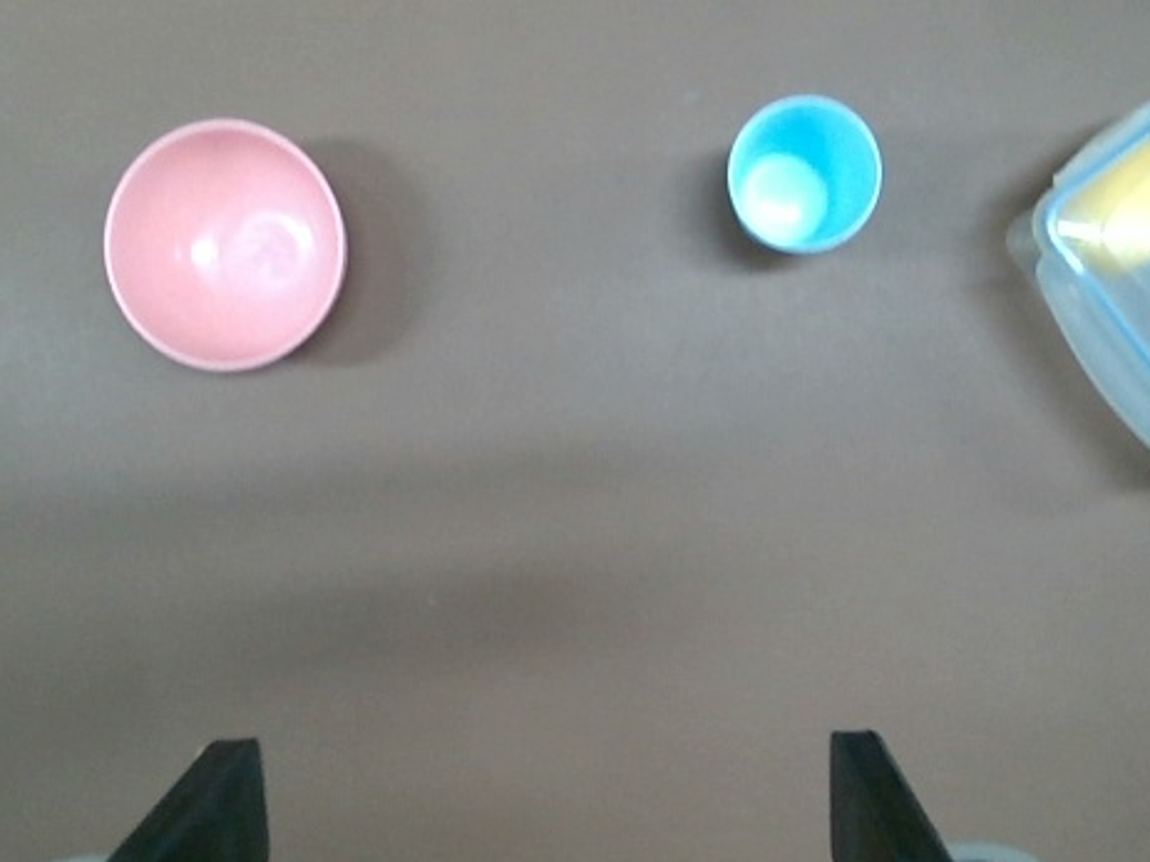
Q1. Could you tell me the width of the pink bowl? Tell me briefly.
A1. Probably around 5.1 inches.

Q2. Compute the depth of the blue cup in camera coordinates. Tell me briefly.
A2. Somewhere near 21.7 inches.

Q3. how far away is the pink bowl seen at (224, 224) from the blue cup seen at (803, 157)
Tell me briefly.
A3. approx 13.3 inches

